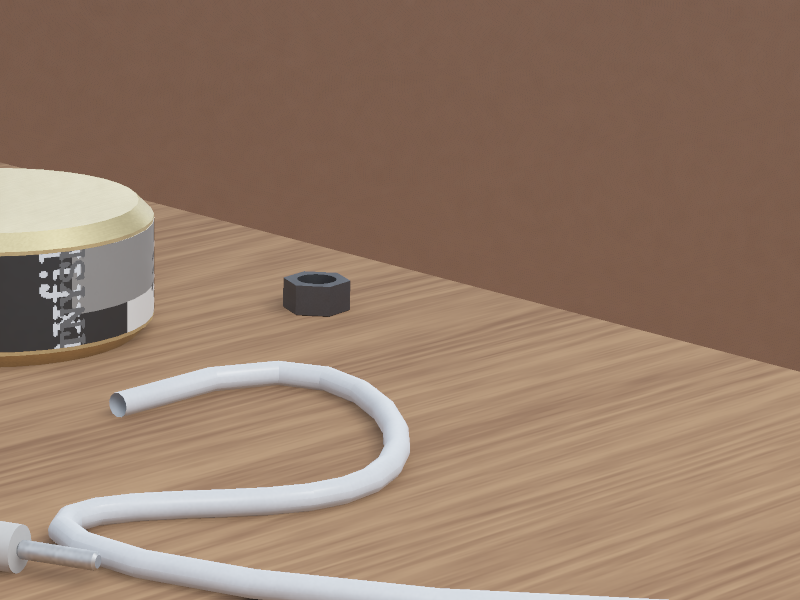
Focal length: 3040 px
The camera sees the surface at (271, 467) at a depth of 27.4 in.
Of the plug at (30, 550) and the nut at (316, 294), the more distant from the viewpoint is the nut.
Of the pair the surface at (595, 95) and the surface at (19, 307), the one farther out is the surface at (595, 95).
